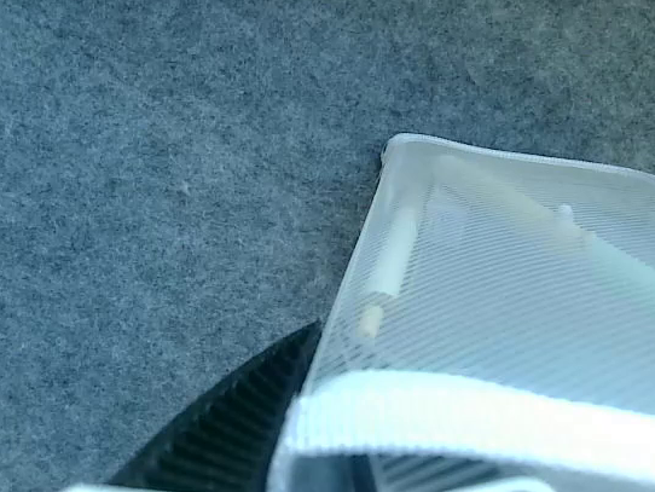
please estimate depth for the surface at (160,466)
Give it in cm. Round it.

9

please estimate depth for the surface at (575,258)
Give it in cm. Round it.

23

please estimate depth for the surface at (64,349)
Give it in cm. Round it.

25

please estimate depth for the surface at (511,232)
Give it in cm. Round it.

24

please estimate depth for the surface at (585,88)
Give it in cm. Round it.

27

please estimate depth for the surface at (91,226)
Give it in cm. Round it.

26

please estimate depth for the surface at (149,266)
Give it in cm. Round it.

26

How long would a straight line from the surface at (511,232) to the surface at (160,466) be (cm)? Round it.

19

